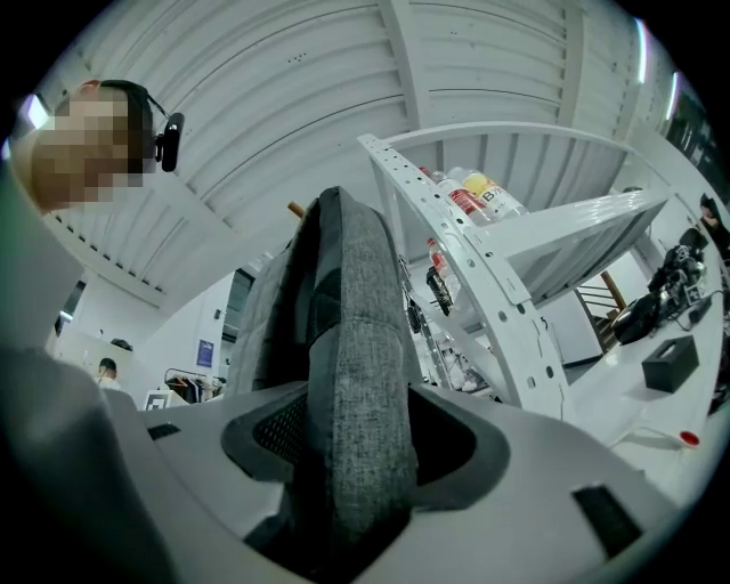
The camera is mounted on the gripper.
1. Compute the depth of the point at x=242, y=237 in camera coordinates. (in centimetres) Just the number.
129.7
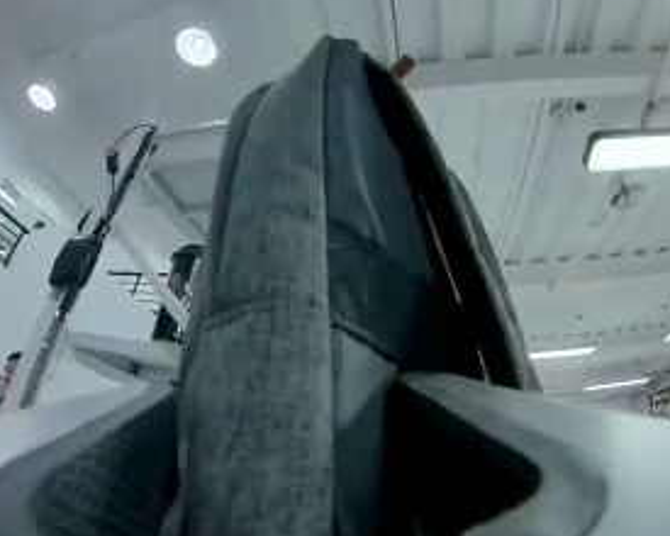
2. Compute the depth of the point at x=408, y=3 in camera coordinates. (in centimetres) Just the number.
126.0
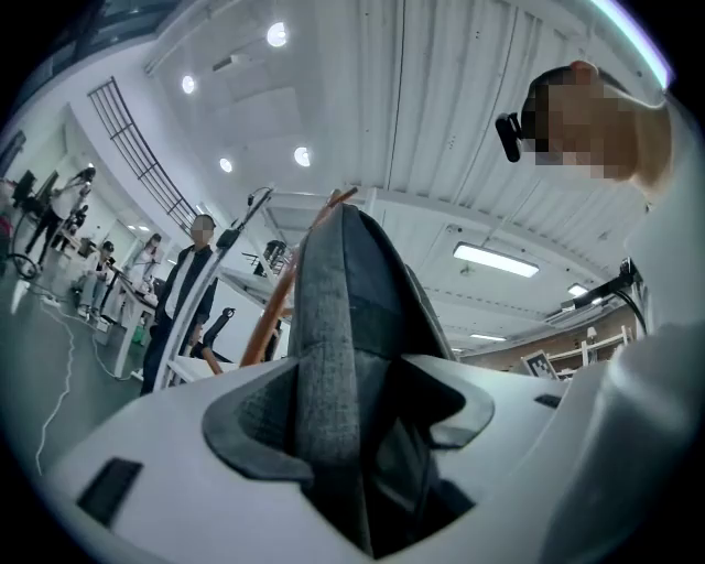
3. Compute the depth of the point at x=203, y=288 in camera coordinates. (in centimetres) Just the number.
50.7
